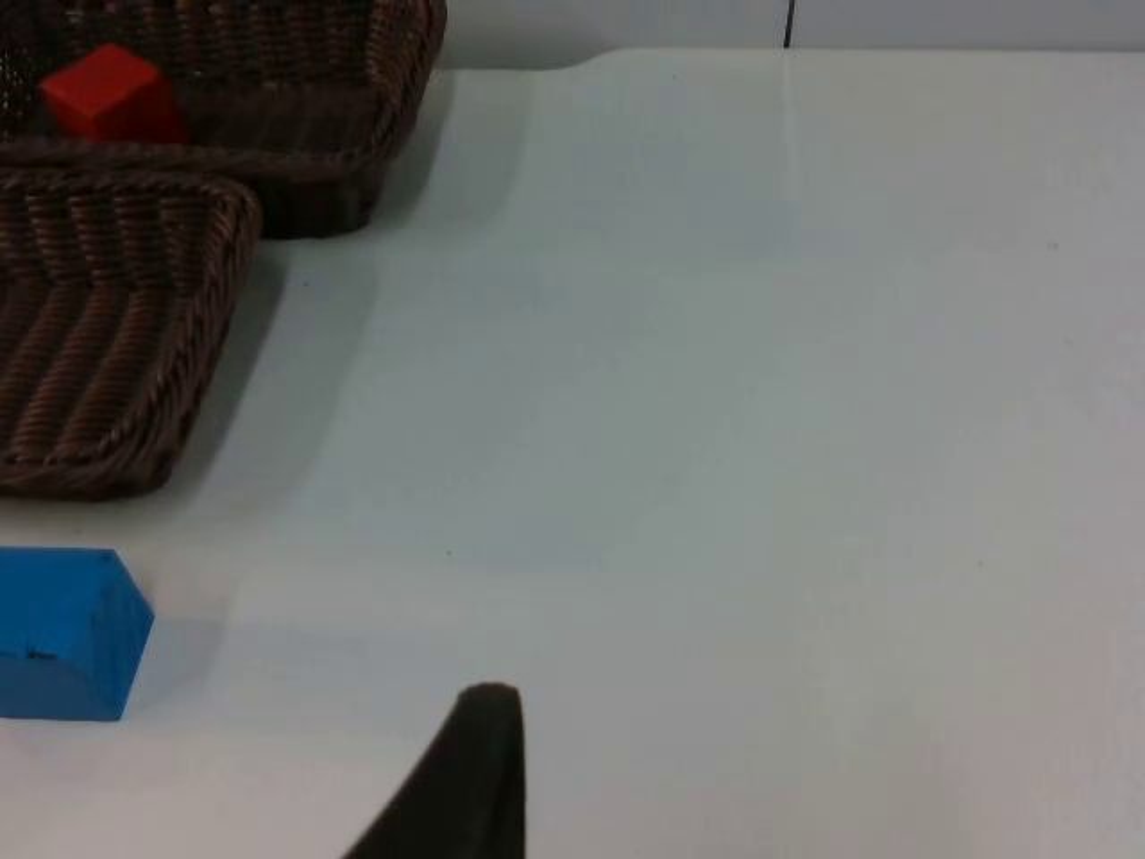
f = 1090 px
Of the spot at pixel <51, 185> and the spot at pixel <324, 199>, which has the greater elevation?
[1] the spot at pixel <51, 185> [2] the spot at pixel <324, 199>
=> [1] the spot at pixel <51, 185>
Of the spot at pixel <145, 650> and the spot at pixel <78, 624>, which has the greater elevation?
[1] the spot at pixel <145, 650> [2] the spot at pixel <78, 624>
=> [2] the spot at pixel <78, 624>
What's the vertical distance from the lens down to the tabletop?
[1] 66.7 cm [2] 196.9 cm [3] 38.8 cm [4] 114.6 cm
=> [3] 38.8 cm
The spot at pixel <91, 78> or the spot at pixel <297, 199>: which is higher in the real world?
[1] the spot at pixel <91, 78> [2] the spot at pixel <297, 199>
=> [1] the spot at pixel <91, 78>
